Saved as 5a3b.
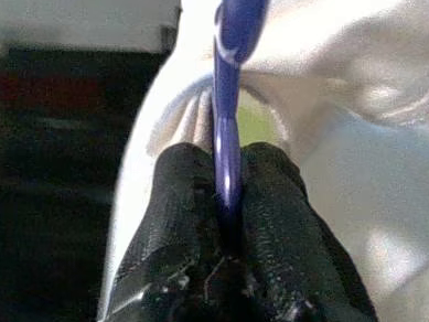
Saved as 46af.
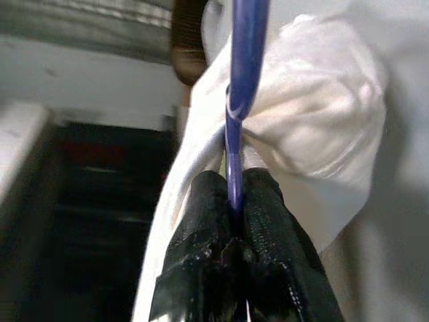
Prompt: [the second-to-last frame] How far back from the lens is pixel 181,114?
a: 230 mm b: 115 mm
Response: b: 115 mm

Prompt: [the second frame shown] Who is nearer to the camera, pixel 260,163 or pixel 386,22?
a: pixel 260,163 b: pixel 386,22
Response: a: pixel 260,163

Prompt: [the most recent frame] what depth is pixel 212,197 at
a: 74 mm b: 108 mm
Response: a: 74 mm

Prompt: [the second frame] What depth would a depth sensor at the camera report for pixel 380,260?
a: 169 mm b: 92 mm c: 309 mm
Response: a: 169 mm

